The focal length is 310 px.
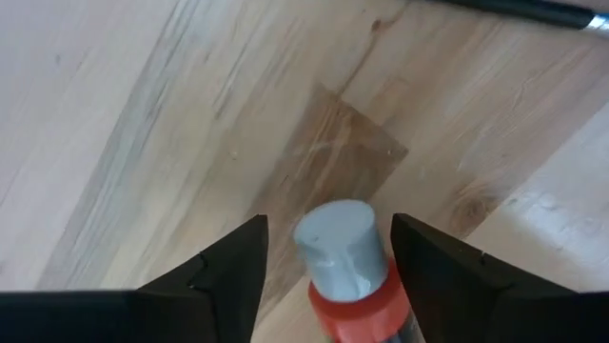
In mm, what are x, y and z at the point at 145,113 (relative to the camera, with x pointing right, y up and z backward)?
(-51, 19, -97)

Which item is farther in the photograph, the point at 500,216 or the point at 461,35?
the point at 500,216

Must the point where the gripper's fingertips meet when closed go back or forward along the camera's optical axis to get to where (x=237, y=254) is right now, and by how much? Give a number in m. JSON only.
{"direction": "back", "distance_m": 0.037}

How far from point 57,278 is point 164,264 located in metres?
0.04

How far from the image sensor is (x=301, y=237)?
0.322ft

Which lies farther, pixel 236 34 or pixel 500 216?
pixel 500 216

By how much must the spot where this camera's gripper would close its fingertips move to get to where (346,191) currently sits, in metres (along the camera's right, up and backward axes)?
(0.004, 0.013, -0.001)

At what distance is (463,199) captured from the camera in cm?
11.4

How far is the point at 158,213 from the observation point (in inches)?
4.37

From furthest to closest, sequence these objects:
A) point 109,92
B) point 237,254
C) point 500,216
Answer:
point 500,216 → point 109,92 → point 237,254

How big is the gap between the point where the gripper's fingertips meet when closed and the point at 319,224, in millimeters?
12

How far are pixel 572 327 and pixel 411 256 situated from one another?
4.7 cm

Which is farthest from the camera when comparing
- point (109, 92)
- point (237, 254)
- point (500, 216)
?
point (500, 216)

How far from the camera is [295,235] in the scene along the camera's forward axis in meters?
0.10

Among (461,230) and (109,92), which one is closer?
(109,92)

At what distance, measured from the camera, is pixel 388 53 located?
93 mm

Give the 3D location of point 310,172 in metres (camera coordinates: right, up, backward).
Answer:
(0.001, 0.001, -0.107)

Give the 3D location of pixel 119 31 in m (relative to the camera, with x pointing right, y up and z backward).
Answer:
(-0.054, 0.041, -0.088)

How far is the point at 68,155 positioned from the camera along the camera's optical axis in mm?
101

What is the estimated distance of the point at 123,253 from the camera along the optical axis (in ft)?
0.39

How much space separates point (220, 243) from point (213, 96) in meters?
0.04

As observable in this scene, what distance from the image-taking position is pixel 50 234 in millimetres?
113

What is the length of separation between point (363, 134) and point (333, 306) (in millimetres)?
56

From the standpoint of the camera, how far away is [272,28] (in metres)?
0.09

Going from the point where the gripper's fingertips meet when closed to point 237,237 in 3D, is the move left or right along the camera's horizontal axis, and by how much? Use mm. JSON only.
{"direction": "left", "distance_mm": 29}

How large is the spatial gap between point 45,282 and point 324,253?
11.5cm
